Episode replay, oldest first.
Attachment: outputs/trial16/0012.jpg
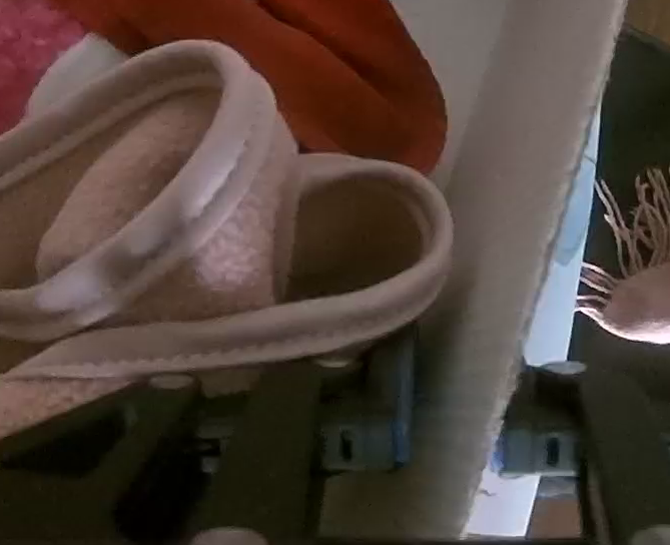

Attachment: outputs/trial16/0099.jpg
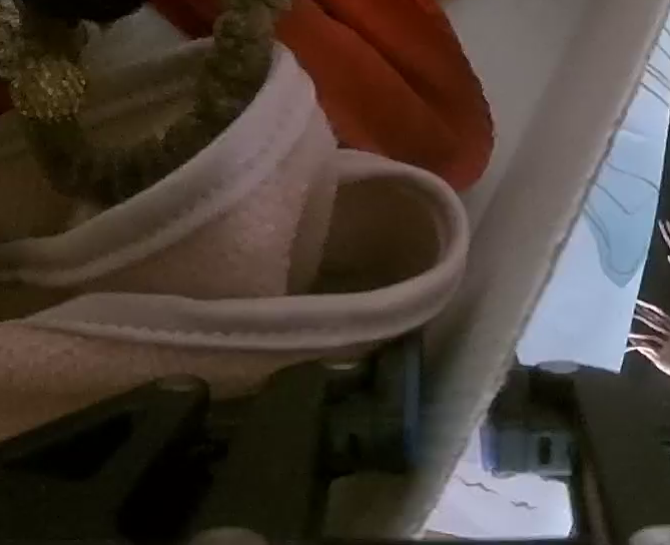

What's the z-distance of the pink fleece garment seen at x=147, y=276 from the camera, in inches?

~4.9 inches.

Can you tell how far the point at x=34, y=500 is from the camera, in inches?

~2.6 inches.

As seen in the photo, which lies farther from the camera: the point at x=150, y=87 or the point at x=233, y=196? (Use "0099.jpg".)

The point at x=150, y=87.

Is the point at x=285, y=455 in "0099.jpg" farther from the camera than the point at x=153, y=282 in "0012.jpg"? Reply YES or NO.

NO.

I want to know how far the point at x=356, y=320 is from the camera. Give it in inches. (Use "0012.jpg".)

~4.2 inches.

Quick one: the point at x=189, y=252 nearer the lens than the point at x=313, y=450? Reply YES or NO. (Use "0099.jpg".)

NO.

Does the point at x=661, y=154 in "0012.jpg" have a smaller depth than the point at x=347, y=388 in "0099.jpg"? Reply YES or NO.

NO.

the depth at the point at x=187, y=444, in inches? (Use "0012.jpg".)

~3.3 inches.

